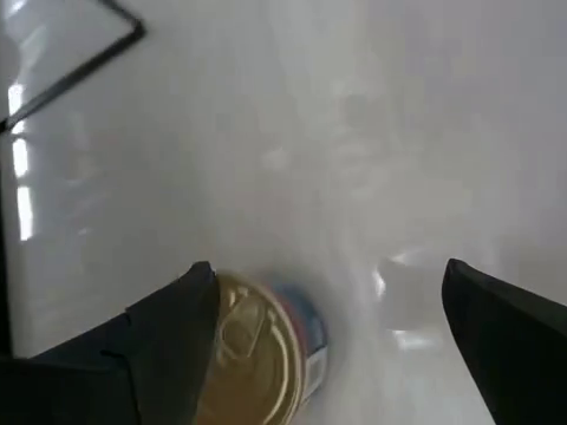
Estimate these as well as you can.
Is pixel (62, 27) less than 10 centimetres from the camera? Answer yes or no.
no
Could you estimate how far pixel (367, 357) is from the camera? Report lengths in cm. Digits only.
20
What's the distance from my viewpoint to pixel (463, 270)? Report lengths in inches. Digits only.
4
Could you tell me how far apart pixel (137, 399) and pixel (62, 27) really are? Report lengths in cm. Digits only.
38
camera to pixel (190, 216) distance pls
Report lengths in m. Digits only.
0.26
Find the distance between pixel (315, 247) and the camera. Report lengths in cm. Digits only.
22
